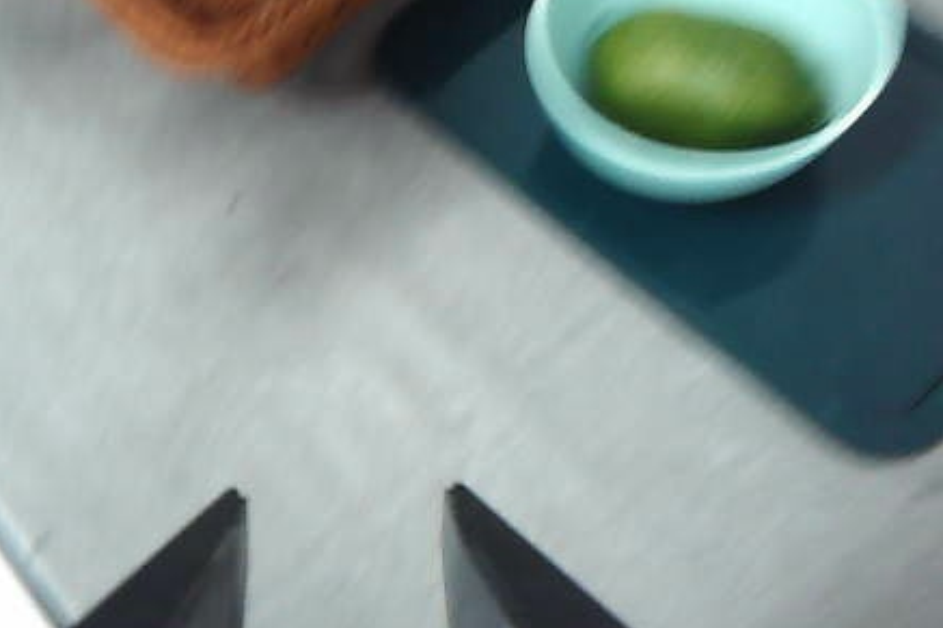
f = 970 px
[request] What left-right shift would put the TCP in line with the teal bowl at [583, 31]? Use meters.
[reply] 0.096m to the right
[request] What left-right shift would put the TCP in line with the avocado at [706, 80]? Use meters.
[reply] 0.126m to the right
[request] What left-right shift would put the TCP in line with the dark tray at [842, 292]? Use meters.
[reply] 0.179m to the right
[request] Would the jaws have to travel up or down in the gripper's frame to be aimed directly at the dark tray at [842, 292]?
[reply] down
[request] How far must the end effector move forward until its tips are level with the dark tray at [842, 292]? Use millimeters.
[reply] approximately 221mm
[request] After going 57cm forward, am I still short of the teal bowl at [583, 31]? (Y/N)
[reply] N
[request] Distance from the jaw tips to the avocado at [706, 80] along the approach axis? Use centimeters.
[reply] approximately 23.7cm
